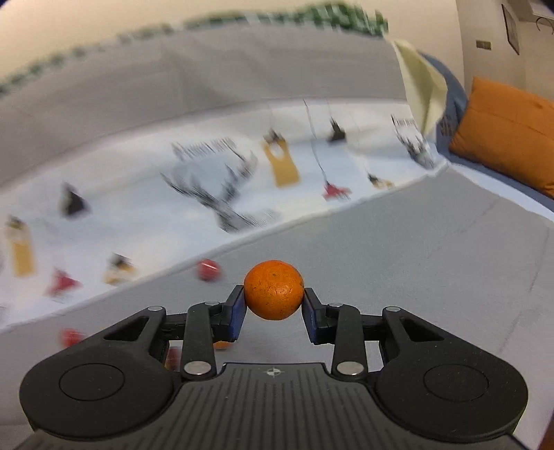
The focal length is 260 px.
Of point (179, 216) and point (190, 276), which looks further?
point (179, 216)

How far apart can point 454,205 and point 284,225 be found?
0.390 metres

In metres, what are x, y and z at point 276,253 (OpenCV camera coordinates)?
(0.003, 0.033, 0.406)

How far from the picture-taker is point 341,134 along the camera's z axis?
59.1 cm

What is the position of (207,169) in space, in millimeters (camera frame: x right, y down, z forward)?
(-132, -123, 488)

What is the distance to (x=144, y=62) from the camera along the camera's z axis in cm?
39.2

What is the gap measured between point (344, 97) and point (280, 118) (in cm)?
19.7

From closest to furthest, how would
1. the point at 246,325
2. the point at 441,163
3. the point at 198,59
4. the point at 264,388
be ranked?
the point at 264,388
the point at 246,325
the point at 198,59
the point at 441,163

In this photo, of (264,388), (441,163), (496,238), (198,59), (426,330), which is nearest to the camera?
(264,388)

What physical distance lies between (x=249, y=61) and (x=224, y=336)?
56.3cm

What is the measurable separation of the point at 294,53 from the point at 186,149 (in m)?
0.346

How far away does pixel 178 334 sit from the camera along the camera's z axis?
3.42 inches

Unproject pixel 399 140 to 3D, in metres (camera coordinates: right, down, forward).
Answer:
(0.359, -0.266, 0.654)

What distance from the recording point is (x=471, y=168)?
0.706 meters

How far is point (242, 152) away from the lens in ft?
1.679

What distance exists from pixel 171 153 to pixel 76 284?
0.307 metres

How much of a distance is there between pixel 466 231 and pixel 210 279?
461 millimetres

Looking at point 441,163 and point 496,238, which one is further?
point 441,163

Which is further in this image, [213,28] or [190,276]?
[213,28]

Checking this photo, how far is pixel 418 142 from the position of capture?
677 mm

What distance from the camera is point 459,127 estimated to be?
78.2 centimetres

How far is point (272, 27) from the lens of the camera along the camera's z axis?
490mm

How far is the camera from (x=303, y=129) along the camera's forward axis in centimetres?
55.4
